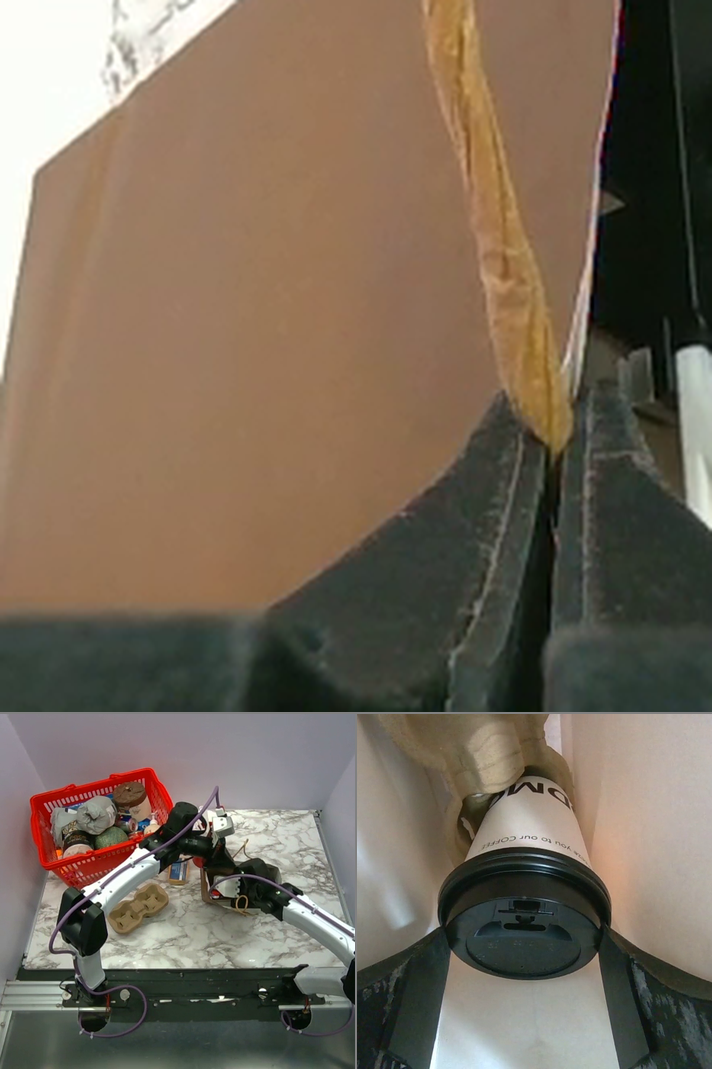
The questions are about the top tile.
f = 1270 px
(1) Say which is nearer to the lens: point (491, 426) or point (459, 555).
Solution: Point (459, 555).
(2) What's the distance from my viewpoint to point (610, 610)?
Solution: Roughly 81 millimeters.
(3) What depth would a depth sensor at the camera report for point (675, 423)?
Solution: Roughly 184 millimeters.
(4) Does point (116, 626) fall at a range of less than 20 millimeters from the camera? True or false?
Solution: False.
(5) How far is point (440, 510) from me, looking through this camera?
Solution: Roughly 103 millimeters.
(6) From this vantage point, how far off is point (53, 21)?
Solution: Roughly 482 millimeters.
